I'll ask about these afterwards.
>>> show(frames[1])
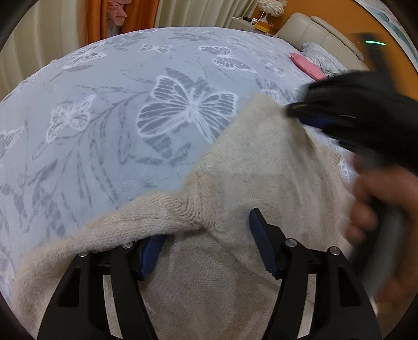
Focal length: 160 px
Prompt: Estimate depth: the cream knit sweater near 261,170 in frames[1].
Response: 13.4 cm

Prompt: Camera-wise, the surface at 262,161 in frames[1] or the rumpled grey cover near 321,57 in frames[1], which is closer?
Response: the surface at 262,161 in frames[1]

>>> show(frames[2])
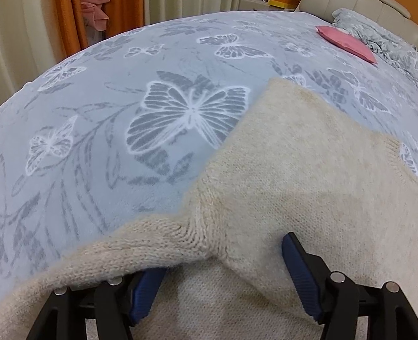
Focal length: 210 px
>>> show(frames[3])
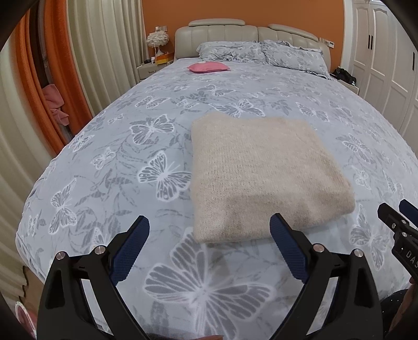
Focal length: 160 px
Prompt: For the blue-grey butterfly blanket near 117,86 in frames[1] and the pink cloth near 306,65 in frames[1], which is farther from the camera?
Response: the pink cloth

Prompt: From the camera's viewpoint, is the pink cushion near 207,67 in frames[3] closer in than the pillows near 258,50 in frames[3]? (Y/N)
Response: Y

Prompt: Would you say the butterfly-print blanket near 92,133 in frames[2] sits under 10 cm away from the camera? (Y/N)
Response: N

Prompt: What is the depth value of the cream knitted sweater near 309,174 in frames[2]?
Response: 13.1 cm

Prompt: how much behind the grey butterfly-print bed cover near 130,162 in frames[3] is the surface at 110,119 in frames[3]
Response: 16.3 cm

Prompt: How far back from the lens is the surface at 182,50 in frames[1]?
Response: 24.9 cm

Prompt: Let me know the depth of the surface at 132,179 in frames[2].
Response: 14.1 cm

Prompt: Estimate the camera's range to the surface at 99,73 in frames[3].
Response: 97.9 cm

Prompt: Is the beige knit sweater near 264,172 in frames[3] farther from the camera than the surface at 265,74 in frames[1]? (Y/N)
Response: N

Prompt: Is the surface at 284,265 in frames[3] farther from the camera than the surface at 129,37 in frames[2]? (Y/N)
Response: N

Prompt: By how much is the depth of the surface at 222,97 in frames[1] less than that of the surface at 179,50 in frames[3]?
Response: 120.8 cm

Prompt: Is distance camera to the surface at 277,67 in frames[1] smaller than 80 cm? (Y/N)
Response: Y

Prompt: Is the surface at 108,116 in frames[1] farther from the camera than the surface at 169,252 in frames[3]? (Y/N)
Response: N

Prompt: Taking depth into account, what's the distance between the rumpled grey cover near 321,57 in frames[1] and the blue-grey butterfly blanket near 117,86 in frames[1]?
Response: 132.1 cm

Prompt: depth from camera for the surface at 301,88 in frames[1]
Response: 35.6 cm

